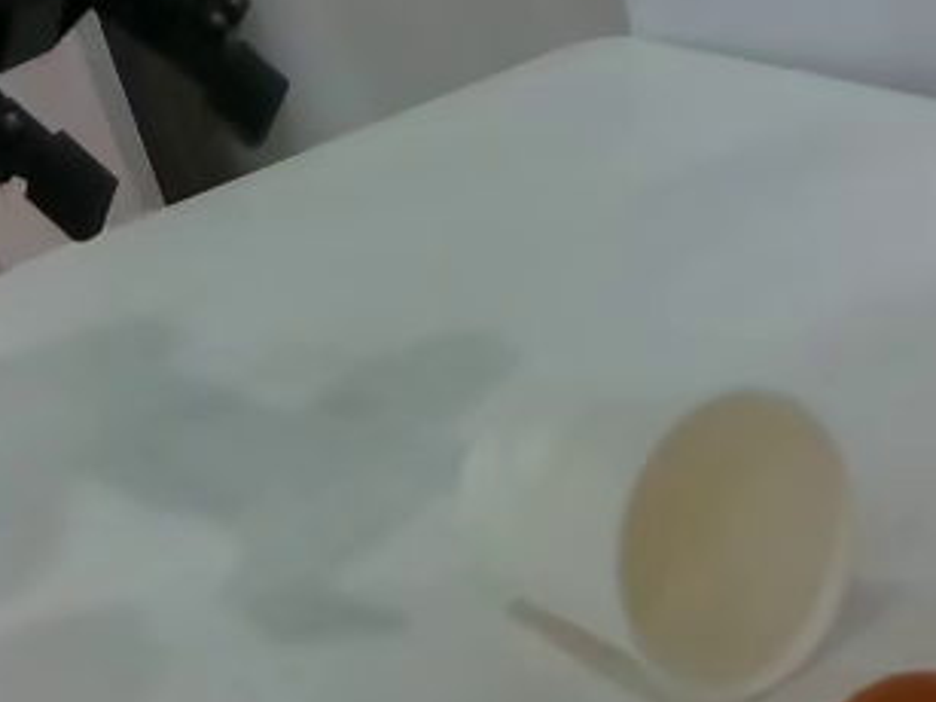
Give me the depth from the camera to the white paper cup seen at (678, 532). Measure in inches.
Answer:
17.7 inches
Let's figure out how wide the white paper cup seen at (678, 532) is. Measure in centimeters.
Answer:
9.3 centimeters
